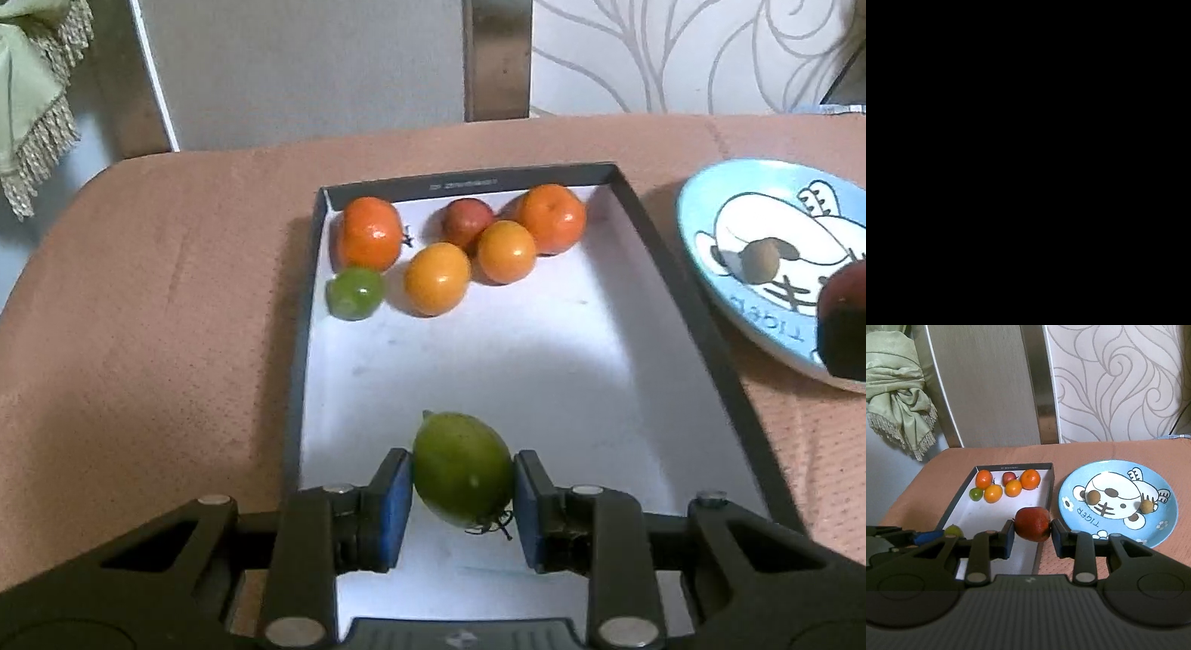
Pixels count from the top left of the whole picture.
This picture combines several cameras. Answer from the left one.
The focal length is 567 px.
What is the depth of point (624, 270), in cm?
30.1
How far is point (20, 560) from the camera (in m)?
0.189
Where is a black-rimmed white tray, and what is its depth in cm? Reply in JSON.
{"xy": [690, 341], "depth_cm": 24.3}
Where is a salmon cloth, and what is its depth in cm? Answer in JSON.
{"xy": [125, 349], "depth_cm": 28.2}
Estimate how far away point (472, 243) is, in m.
0.306
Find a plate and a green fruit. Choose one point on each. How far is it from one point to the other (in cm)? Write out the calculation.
Plate: at (713, 214), depth ≈ 33.3 cm
Green fruit: at (464, 476), depth ≈ 14.6 cm
Offset in the image plane ≈ 19.7 cm
Depth offset = 33.3 - 14.6 = 18.7 cm
Straight-line distance = √(offset in the image plane² + depth offset²) = √(19.7² + 18.7²) = 27.2 cm
